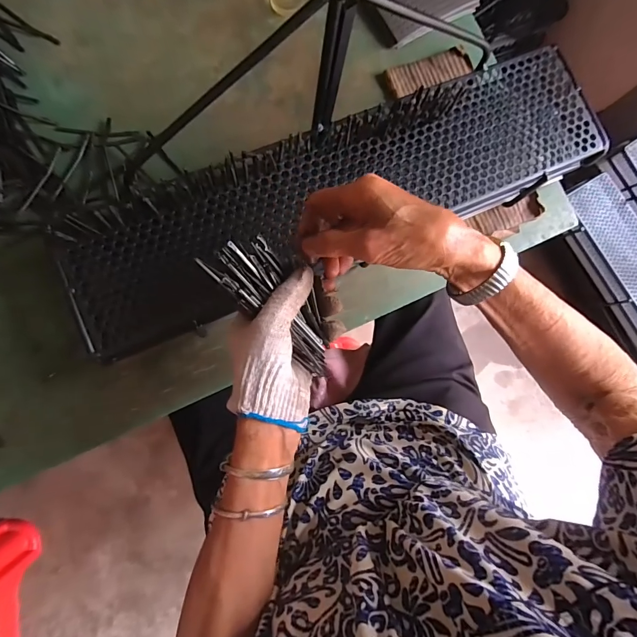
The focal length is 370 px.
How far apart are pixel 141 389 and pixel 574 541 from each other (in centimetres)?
42.2

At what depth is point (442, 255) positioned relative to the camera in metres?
0.27

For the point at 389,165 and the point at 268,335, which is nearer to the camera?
the point at 268,335

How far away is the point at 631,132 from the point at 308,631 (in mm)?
1366

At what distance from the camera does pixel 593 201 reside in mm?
955

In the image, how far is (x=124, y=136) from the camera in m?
0.46

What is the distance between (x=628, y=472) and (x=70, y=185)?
60.0 centimetres

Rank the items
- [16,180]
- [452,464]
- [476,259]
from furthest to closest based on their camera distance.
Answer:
[16,180], [452,464], [476,259]

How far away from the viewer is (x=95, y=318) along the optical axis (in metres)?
0.36

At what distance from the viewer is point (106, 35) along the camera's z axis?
47.3cm

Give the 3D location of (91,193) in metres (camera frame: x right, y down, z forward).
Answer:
(-0.269, -0.148, 0.440)

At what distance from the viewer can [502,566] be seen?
0.23 meters

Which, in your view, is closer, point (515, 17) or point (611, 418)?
point (611, 418)

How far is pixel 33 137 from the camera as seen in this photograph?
0.45 m

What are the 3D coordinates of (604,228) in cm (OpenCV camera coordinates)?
(73.6, -23.1, 95.6)

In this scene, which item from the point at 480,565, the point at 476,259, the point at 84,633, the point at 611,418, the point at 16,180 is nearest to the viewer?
the point at 480,565

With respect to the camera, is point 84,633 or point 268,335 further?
point 84,633

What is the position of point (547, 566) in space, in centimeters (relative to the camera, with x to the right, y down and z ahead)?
(13.2, 14.3, 21.5)

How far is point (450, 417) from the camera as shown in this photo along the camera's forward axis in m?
0.47

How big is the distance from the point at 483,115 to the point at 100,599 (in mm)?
1297

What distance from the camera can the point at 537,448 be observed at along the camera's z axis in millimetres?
1150

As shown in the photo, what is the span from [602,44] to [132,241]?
1441mm

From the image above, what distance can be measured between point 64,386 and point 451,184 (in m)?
0.49
